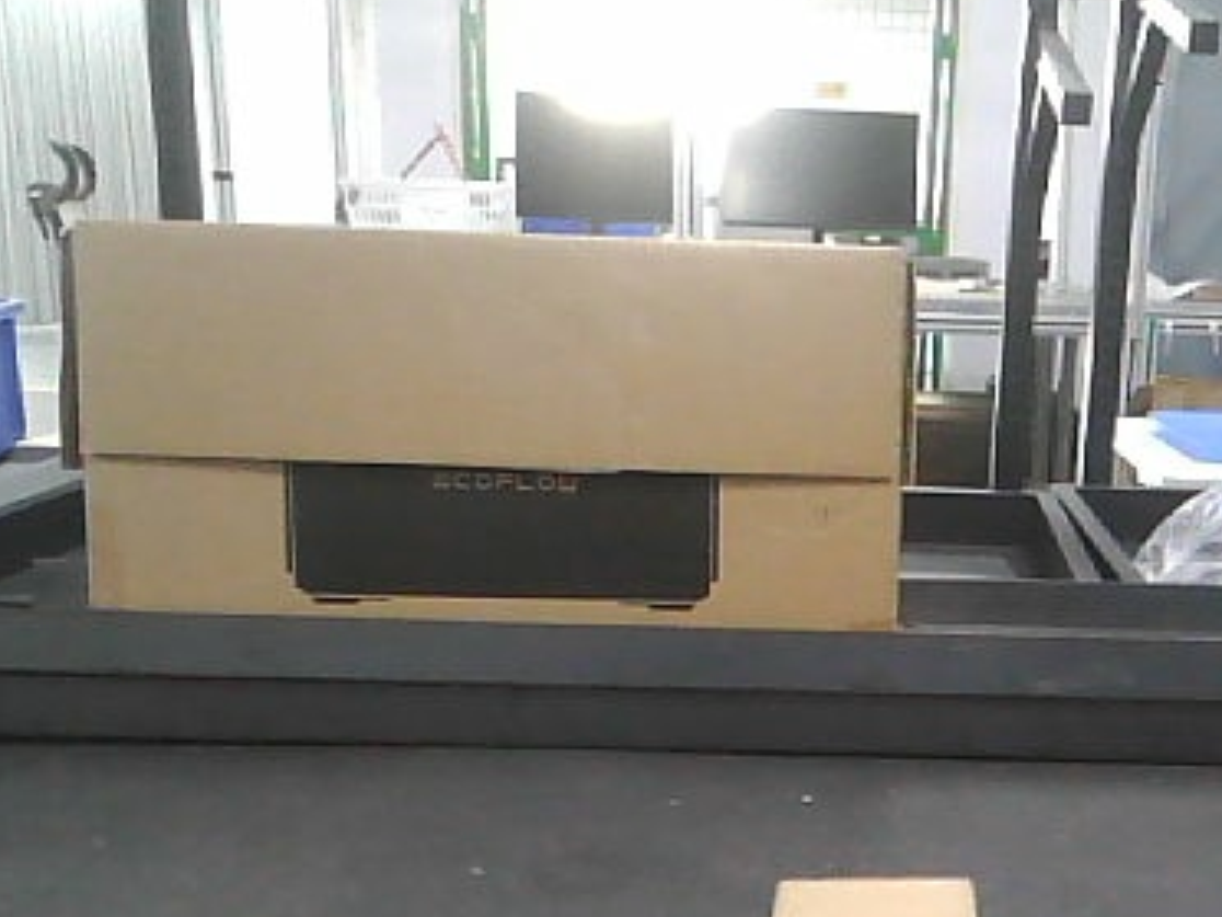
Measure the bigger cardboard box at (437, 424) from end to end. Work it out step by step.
Real span: about 46.7 cm
Opposite edges: (82, 416), (906, 436)
Span in pixels = sqrt((906 - 82)^2 + (436 - 416)^2) = 824 px
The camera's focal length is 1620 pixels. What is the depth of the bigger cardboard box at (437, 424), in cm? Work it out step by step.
Distance from the camera = focal length * real span / span in pixels = 1620 * 46.7 / 824 = 91.8 cm
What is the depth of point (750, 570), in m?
0.965
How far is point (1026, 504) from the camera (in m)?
1.887
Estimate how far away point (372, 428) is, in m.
0.936
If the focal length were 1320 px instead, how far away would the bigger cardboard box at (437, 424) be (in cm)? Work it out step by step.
Distance from the camera = focal length * real span / span in pixels = 1320 * 46.7 / 824 = 74.8 cm
